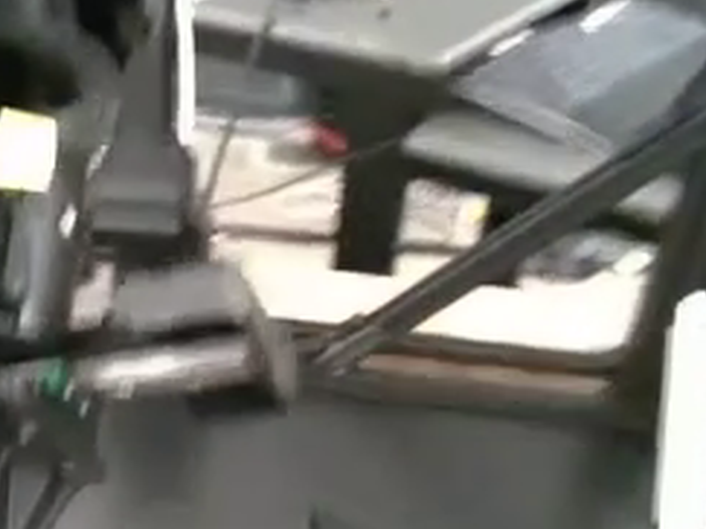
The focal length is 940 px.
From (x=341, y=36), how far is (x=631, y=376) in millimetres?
497

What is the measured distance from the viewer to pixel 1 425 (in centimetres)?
22.7

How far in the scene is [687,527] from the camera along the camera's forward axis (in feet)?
2.024

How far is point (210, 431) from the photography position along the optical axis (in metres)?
0.641

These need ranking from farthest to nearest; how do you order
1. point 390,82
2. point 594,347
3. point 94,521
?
point 390,82
point 594,347
point 94,521

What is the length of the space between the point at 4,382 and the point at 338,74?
0.825 meters

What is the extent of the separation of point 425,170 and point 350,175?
0.089m

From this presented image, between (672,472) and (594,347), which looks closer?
(672,472)

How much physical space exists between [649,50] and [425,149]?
34.3cm

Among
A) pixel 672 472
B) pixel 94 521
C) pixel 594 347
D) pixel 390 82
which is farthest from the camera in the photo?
pixel 390 82

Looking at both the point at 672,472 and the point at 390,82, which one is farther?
the point at 390,82

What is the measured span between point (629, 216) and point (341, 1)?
0.435 metres

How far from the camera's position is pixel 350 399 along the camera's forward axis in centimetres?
69.8

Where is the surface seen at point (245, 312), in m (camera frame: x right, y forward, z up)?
(-0.026, 0.226, -0.012)

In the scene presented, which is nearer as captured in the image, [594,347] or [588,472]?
[588,472]

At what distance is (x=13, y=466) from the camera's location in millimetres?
238

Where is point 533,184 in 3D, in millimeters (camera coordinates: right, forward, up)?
(161, 950, 71)

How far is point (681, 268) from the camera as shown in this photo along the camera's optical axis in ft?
2.135

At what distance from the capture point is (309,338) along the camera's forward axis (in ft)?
2.357

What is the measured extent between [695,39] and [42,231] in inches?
45.22

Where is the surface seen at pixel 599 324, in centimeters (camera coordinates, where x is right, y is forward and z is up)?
(19.2, 81.0, -5.1)

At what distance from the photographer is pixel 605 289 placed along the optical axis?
868 mm

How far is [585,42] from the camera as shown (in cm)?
119.0
